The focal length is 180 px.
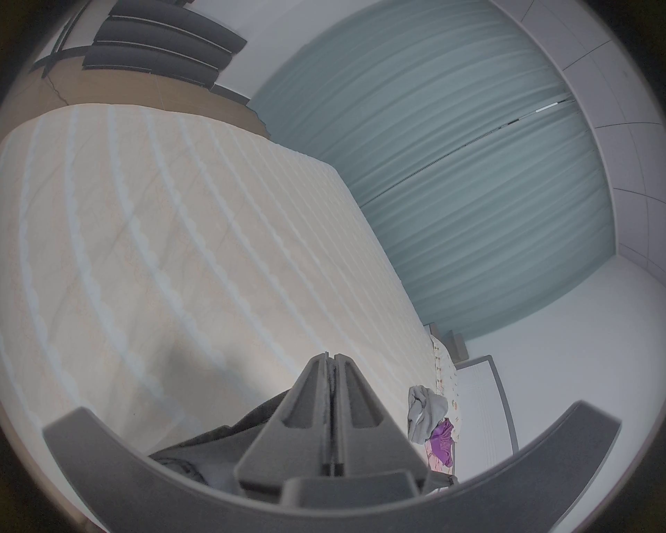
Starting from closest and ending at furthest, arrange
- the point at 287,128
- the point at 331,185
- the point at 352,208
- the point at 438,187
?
1. the point at 331,185
2. the point at 352,208
3. the point at 438,187
4. the point at 287,128

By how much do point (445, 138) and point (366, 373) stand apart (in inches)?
60.44

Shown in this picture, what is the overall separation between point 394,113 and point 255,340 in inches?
63.59

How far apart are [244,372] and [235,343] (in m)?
0.04

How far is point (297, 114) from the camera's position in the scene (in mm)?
1278

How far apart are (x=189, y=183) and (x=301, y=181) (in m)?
0.41

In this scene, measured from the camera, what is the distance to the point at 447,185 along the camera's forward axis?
112.9 centimetres

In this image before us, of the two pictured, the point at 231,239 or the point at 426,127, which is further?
the point at 426,127

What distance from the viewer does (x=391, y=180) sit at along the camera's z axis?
1264mm

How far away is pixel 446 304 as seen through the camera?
1463 mm

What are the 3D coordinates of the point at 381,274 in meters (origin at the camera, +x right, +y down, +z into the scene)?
(0.244, 0.038, 0.872)

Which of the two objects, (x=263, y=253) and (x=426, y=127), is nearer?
(x=263, y=253)

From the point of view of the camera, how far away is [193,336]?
0.552ft

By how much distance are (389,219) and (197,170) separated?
134.4 cm

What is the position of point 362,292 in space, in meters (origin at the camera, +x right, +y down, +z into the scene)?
(0.099, 0.085, 0.585)

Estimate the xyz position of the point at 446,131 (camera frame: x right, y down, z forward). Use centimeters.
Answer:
(83.4, -99.0, 98.1)

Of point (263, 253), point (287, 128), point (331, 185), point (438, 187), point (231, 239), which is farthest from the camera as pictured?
point (287, 128)

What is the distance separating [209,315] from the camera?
0.640 feet

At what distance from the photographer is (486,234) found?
1.14 meters

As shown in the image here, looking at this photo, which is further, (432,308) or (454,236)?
(432,308)

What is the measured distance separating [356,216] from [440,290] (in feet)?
3.47

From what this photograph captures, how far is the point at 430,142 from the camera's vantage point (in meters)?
1.06

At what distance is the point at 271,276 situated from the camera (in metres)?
0.31
